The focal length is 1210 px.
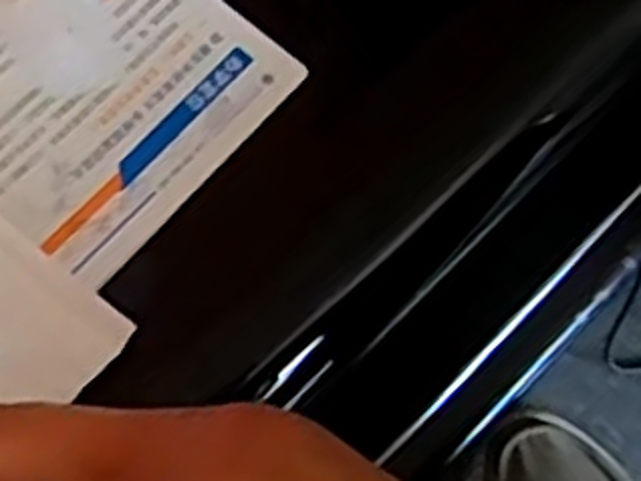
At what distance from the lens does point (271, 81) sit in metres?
0.436

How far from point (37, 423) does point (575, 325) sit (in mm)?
596

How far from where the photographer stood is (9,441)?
205 millimetres

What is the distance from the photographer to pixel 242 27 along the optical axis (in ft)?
1.453

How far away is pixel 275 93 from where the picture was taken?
0.436 metres

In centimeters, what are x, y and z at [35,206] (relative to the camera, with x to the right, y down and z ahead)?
(-10.0, -1.2, 41.8)

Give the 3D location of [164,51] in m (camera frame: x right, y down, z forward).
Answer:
(-0.057, -0.070, 0.439)

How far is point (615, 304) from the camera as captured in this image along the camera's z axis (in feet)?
2.676

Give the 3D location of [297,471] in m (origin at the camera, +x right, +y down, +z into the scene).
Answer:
(-0.004, 0.035, 0.189)

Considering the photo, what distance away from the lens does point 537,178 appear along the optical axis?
861 mm

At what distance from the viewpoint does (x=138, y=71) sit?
0.435m

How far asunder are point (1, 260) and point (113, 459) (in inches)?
8.49

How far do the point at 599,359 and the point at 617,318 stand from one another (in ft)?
0.098

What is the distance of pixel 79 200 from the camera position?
416 mm

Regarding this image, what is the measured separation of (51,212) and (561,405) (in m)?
0.474

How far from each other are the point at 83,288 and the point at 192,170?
5.9cm

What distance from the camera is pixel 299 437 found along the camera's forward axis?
0.200 meters
